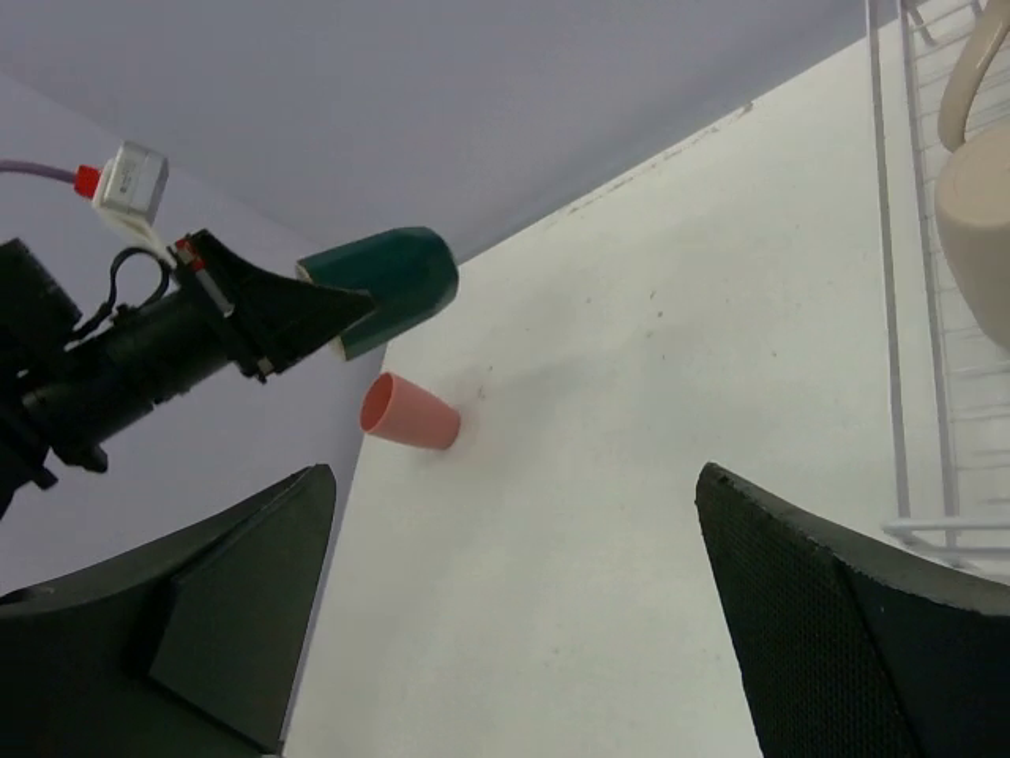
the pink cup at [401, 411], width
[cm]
6.9
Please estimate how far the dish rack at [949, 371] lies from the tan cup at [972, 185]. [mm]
160
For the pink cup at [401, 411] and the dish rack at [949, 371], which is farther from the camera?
pink cup
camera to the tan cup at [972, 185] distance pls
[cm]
25.0
